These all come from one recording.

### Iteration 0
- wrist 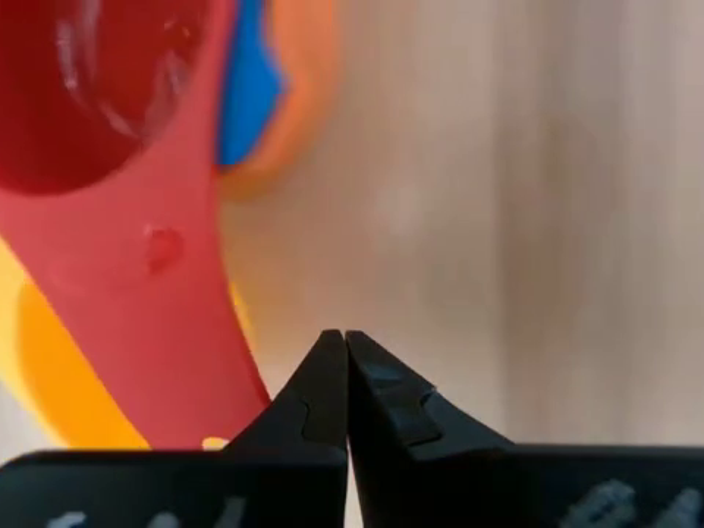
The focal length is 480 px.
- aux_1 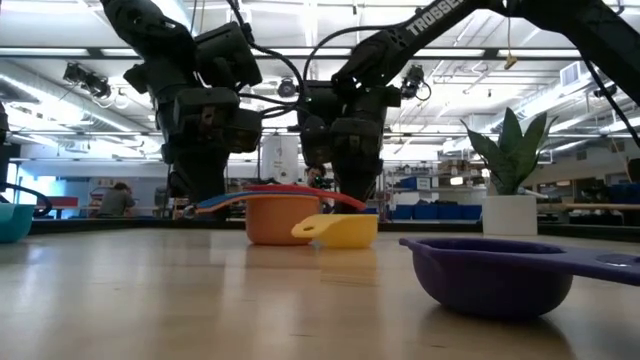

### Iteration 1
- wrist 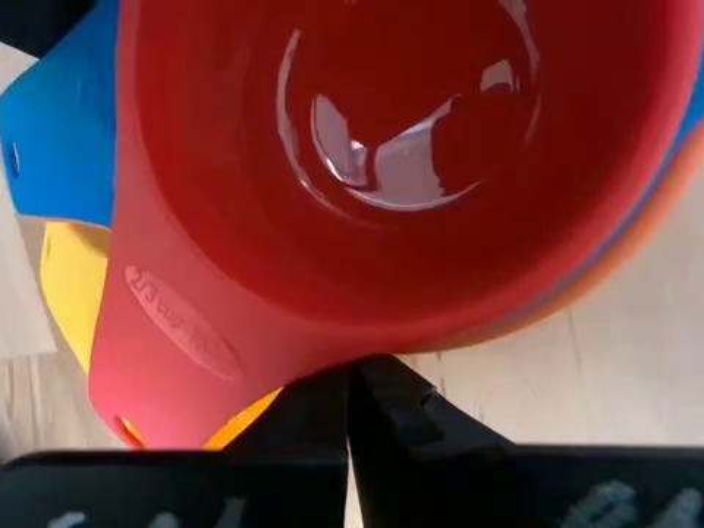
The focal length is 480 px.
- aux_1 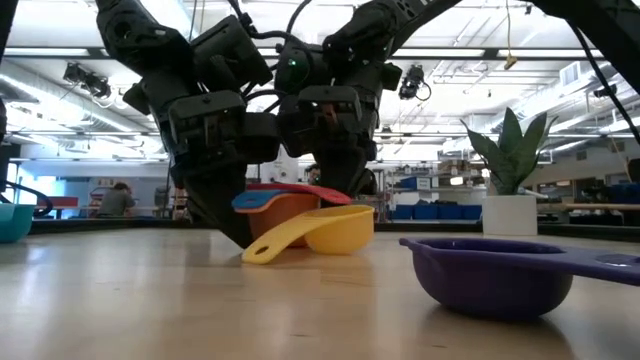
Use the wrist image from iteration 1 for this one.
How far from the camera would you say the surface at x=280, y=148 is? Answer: 4.2 inches
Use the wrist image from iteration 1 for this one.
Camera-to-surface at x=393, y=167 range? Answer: 4.4 inches
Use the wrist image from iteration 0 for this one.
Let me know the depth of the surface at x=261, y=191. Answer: 5.3 inches
